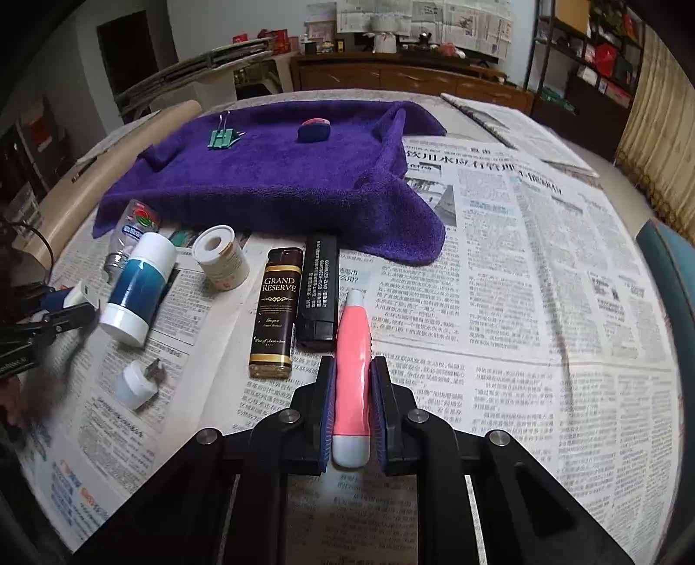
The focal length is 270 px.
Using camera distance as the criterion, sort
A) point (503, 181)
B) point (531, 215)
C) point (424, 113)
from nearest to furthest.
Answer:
point (531, 215) → point (503, 181) → point (424, 113)

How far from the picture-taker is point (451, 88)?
4.562 ft

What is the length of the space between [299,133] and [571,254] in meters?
0.295

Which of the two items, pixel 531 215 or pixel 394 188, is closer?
pixel 394 188

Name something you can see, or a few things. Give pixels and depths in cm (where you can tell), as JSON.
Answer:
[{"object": "lighter", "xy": [276, 313], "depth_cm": 13.7}, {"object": "tabletop", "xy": [543, 261], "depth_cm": 16.2}, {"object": "flat case", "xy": [319, 294], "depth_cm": 14.1}, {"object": "eraser", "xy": [314, 129], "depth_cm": 24.7}, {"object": "pen-like stick", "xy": [353, 374], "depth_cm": 11.1}, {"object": "towel", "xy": [278, 183]}]

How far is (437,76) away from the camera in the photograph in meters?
1.339

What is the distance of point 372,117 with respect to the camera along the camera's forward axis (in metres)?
0.264

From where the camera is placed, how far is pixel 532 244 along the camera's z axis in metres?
0.171

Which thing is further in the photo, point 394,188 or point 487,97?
point 487,97

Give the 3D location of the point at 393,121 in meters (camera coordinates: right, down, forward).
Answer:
(0.040, -0.173, 0.223)

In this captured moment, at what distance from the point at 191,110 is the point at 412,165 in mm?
551

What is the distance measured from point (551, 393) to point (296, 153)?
295mm

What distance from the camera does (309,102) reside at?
271 millimetres

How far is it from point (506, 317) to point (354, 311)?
91 millimetres

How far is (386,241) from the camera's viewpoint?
0.546 ft

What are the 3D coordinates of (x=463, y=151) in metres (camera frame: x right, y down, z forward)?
(0.124, -0.163, 0.249)

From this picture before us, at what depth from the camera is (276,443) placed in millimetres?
62

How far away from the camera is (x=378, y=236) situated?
0.164 metres
